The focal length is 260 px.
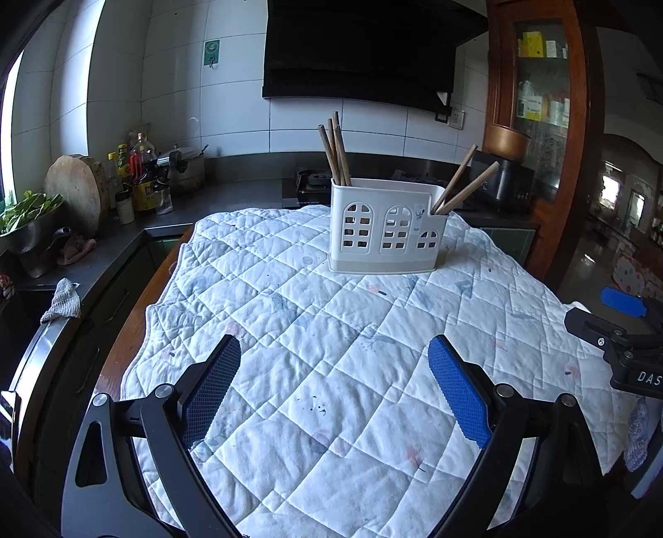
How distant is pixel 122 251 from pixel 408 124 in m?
1.281

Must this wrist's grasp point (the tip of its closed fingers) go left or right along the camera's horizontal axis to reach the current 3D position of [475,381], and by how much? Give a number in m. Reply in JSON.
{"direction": "right", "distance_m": 0.048}

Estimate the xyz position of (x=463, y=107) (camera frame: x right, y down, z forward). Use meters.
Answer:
(0.701, -0.874, 1.060)

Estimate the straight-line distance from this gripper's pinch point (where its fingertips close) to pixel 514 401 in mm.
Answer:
93

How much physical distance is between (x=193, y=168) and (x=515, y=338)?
1.109 metres

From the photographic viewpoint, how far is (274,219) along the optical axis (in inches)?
23.85

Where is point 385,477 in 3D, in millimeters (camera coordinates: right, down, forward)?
(42, 173, 155)

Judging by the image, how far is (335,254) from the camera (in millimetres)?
404

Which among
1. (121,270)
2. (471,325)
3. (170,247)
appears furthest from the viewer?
(170,247)

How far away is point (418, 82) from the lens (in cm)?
90.2

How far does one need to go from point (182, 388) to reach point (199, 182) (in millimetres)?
1058

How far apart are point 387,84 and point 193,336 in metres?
1.179

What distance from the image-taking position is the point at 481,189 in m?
0.969

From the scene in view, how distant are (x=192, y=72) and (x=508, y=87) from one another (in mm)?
1591

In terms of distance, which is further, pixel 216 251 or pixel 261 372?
pixel 216 251

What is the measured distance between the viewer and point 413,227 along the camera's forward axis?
382 millimetres

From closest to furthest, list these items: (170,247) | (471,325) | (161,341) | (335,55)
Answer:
(161,341) < (471,325) < (170,247) < (335,55)

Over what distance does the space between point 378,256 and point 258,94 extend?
0.982 m

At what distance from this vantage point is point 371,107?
3.350ft

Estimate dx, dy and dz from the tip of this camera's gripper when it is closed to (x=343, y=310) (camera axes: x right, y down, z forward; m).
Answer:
(0.012, 0.022, 0.207)

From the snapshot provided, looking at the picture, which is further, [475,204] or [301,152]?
[301,152]

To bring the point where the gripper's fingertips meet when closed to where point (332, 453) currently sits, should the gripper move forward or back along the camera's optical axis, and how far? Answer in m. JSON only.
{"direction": "forward", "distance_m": 0.045}

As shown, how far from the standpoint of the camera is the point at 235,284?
0.374 m

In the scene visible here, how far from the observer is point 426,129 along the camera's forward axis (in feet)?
3.653

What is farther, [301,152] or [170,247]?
[301,152]

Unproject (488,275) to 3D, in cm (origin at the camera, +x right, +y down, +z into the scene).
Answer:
(29.8, 1.5, 43.1)

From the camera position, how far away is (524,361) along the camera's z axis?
253 millimetres
